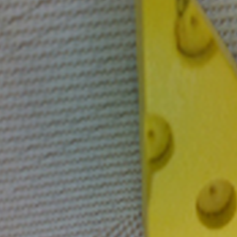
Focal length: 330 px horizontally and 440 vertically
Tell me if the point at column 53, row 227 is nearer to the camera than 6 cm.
No.

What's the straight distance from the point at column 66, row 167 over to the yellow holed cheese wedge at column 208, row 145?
Roughly 4.3 cm.

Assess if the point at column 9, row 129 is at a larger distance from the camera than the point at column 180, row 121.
Yes.

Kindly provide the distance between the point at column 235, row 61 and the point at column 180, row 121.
Roughly 3.1 cm.

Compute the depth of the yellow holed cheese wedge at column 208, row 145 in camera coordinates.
Roughly 7.2 cm.

